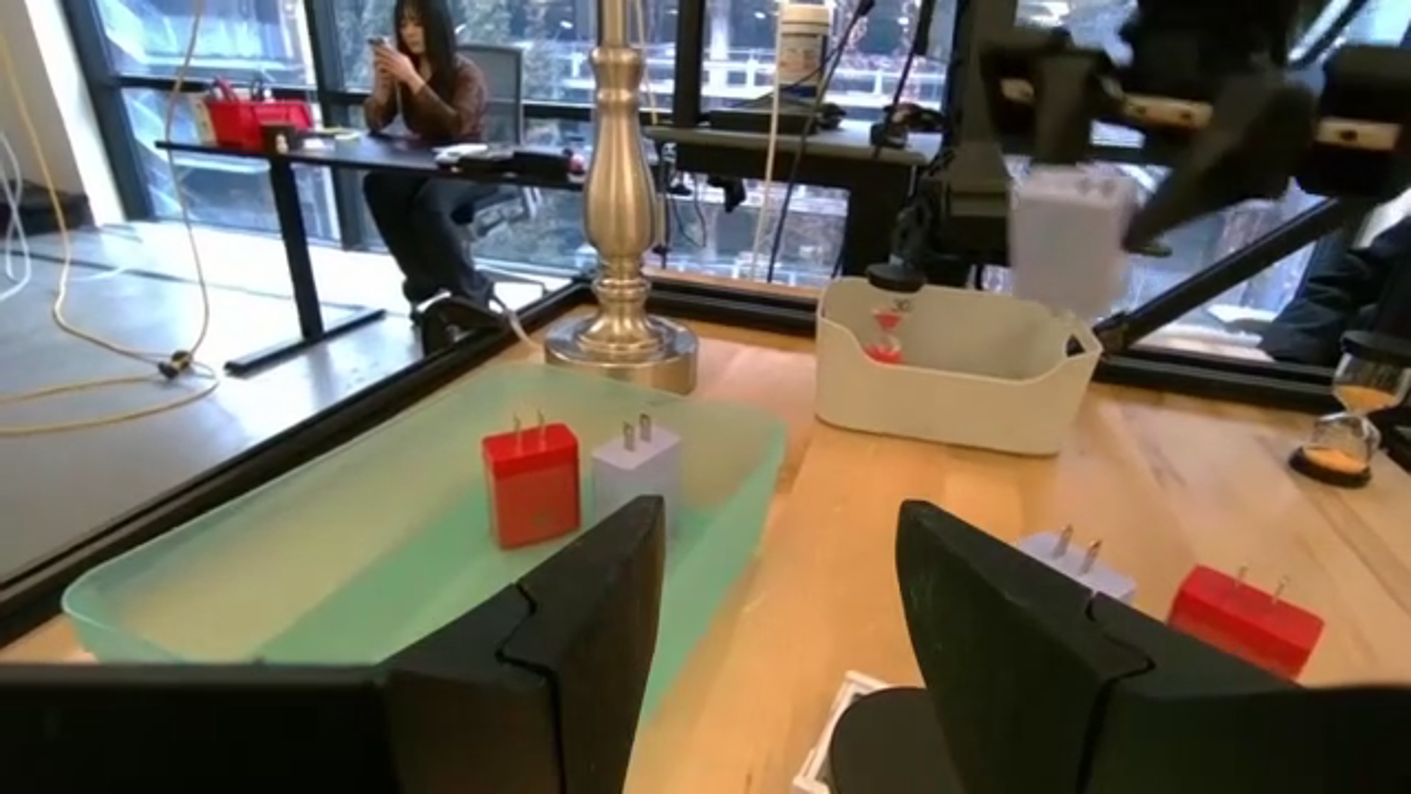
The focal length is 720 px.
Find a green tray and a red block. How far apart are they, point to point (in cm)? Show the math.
Green tray: pixel (316, 574), depth: about 34.4 cm
Red block: pixel (532, 455), depth: about 37.0 cm
Difference across the image: about 11.4 cm
Depth difference = 37.0 - 34.4 = 2.6 cm
Straight-line distance = sqrt(difference across the image^2 + depth difference^2) = sqrt(11.4^2 + 2.6^2) = 11.7 cm
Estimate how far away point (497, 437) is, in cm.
38.0
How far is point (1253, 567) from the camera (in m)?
0.402
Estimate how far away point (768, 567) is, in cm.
38.2
